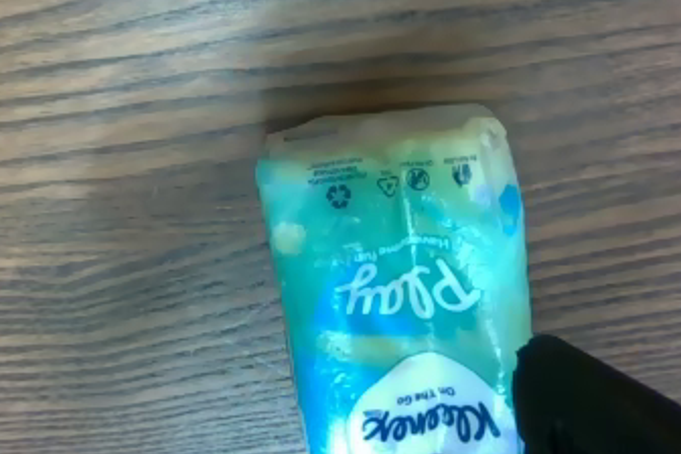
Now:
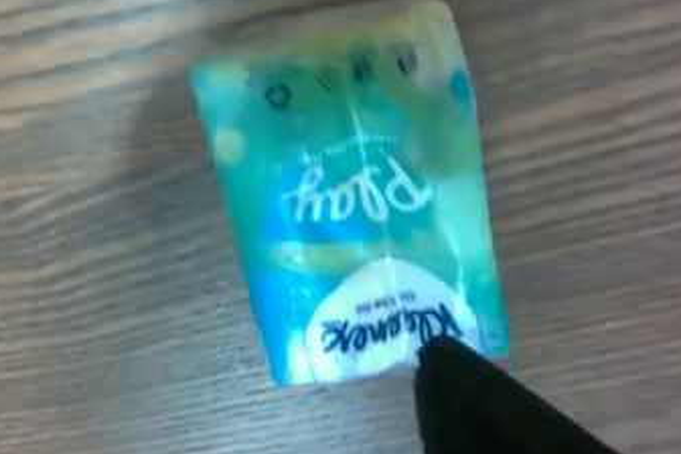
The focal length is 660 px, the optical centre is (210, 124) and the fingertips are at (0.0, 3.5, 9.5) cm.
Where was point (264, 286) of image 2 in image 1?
[311, 372]
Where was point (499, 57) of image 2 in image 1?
[543, 166]
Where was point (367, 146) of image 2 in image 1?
[419, 248]
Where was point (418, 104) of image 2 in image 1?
[470, 213]
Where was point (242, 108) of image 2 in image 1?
[304, 204]
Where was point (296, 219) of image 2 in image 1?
[347, 311]
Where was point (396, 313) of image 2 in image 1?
[435, 407]
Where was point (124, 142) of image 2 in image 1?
[180, 220]
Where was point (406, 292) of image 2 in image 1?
[446, 388]
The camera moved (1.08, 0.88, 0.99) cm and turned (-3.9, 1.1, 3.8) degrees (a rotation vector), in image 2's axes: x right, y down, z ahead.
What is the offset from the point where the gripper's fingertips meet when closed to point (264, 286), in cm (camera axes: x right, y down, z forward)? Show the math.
Same point in image 1: (311, 372)
Lens distortion: small
Without the rotation = (311, 372) rotated by (3.9, -1.1, -3.8) degrees = (310, 315)
Disparity in x = 310 − 264 = 46 px
Pixels from centre = 310 − 210 = 100 px
Depth = (focal length × move right − pixels from centre × move ahead) / disparity = (660 × 1.08 − 100 × 0.99) / 46 = (712.8 − 99) / 46 = 613.8 / 46 = 13.3 cm
Right of the camera = (x − centre x) × depth / focal length = (264 − 210) × 13.3 / 660 = 1.1 cm
Down from the camera = (y − centre y) × depth / focal length = (286 − 124) × 13.3 / 660 = 3.3 cm
From the fingertips = (right, down, depth) − fingertips = (1.1, 3.3, 13.3) − (0.0, 3.5, 9.5) = (1.1, -0.2, 3.8) cm
Would the fingertips close on that exact spot? no
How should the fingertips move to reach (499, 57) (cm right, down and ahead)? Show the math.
Same point in image 1: (543, 166)
Lens distortion: small
Without the rotation = (543, 166) rotated by (3.9, -1.1, -3.8) degrees = (528, 99)
Disparity in y = 99 − 57 = 42 px
Pixels from centre = 99 − 124 = -25 px
Depth = (focal length × move down − pixels from centre × move ahead) / disparity = (660 × 0.88 − (-25) × 0.99) / 42 = (580.8 − (-24.75)) / 42 = 605.55 / 42 = 14.4 cm
Right of the camera = (x − centre x) × depth / focal length = (499 − 210) × 14.4 / 660 = 6.3 cm
Down from the camera = (y − centre y) × depth / focal length = (57 − 124) × 14.4 / 660 = -1.5 cm
From the fingertips = (right, down, depth) − fingertips = (6.3, -1.5, 14.4) − (0.0, 3.5, 9.5) = (6.3, -5.0, 4.9) cm
Would the fingertips close on that exact spot? no
